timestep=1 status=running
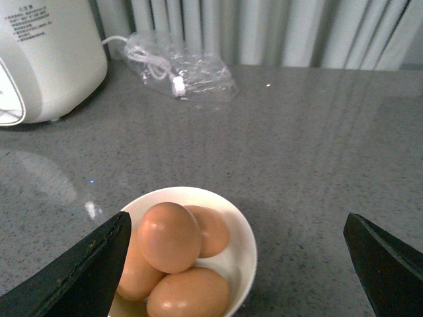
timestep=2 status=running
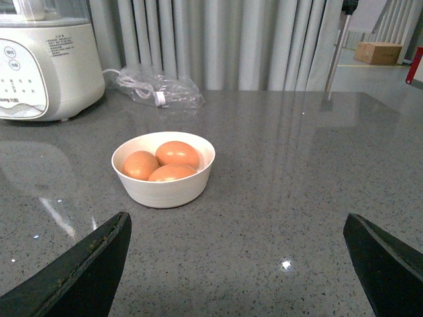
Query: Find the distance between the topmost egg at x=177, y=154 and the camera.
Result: Looks like 32.9 centimeters.
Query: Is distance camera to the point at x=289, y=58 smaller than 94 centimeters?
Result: Yes
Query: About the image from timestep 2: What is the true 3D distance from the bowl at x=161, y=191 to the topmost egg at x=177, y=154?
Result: Straight line: 7.2 centimeters.
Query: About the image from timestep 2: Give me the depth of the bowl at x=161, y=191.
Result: It's roughly 27.0 centimeters from the lens.
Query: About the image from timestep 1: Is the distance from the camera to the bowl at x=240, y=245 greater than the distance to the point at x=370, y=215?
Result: No
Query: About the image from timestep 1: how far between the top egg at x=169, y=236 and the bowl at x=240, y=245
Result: Approximately 6.7 centimeters.
